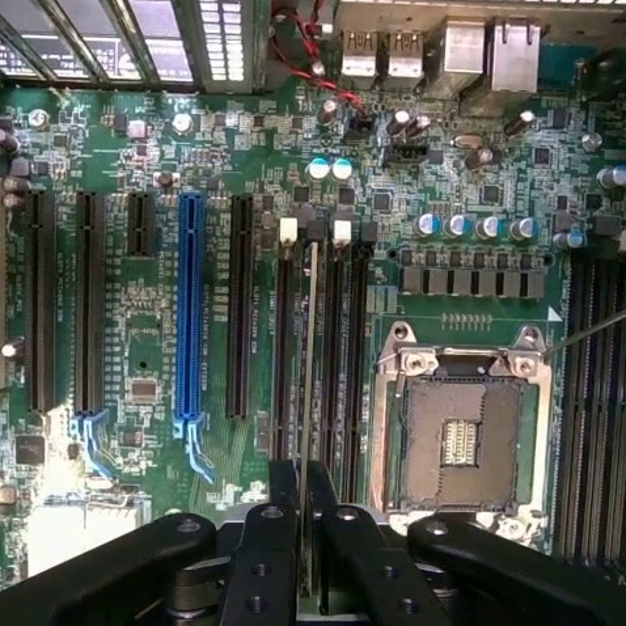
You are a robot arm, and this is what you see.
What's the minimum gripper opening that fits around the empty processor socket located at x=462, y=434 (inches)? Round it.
2
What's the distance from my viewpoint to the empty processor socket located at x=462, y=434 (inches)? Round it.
9
